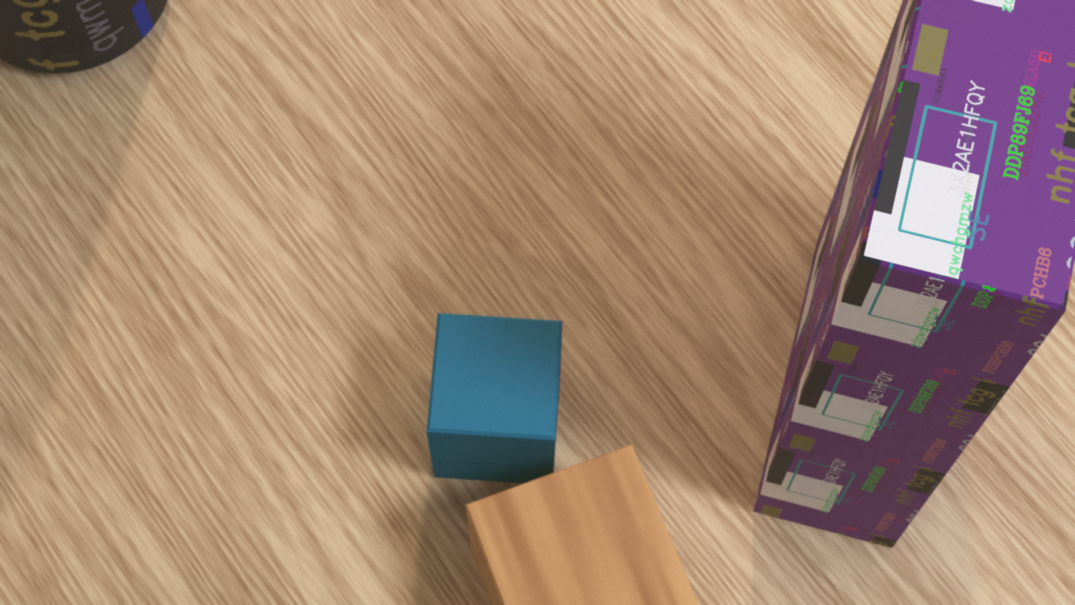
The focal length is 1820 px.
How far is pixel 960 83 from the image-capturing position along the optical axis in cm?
36.2

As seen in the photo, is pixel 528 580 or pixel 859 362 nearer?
pixel 859 362

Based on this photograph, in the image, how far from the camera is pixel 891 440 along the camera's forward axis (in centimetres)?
43.3

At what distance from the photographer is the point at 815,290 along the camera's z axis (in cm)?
47.9

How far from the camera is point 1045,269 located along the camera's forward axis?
0.347 metres

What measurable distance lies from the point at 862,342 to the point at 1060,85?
66mm

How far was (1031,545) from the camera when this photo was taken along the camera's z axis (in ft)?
1.681

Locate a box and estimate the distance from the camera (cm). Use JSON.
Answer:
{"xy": [930, 264], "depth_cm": 34.8}

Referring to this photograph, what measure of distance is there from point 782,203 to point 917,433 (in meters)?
0.142

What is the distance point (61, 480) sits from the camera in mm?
519

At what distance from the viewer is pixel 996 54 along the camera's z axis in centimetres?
36.5

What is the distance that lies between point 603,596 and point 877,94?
142 mm

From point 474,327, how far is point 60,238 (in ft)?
0.463

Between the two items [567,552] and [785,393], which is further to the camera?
[785,393]

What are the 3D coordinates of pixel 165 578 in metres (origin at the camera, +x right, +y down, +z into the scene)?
(-0.104, 0.077, 0.508)

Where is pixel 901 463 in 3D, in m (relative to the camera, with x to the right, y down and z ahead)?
(0.089, 0.039, 0.446)

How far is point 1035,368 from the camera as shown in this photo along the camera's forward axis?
0.532 metres
